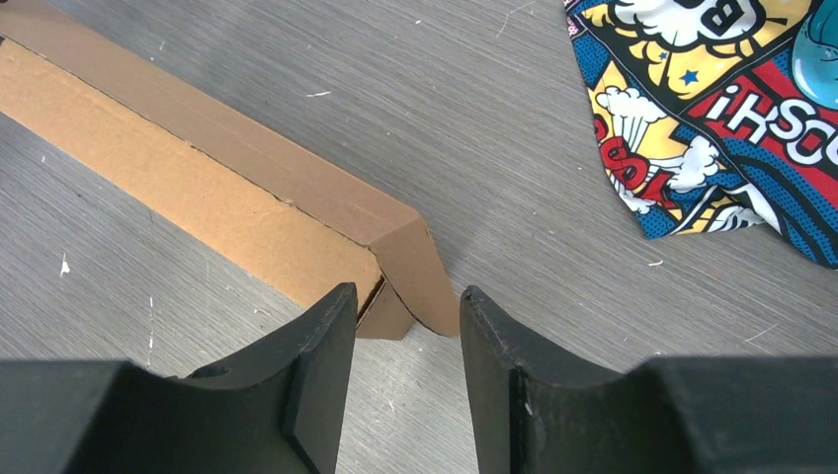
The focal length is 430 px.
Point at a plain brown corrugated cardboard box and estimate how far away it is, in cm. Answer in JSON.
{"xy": [289, 216], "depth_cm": 18.6}
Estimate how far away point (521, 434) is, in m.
0.066
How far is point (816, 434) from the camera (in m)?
0.030
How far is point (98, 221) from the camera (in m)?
0.410
